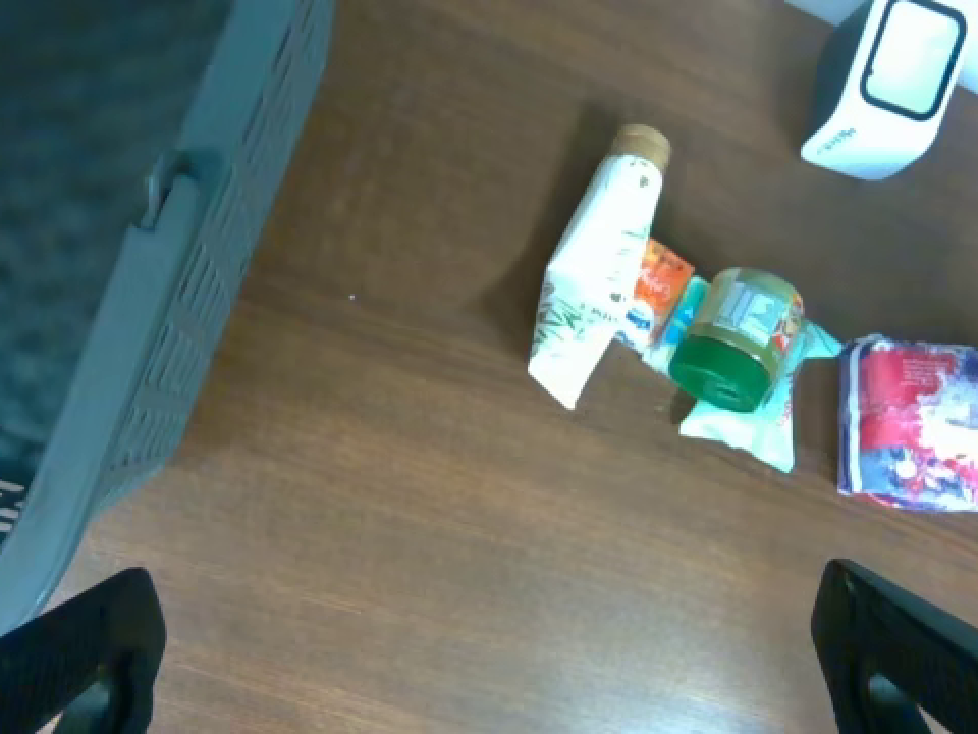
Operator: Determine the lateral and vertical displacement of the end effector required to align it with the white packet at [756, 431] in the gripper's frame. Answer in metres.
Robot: It's 0.192 m right and 0.181 m down in the gripper's frame.
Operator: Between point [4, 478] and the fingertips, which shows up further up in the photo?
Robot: In the photo, point [4, 478] appears further up.
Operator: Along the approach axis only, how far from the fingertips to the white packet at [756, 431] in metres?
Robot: Roughly 0.342 m.
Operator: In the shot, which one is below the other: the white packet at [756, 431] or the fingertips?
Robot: The fingertips appear below the white packet at [756, 431] in the shot.
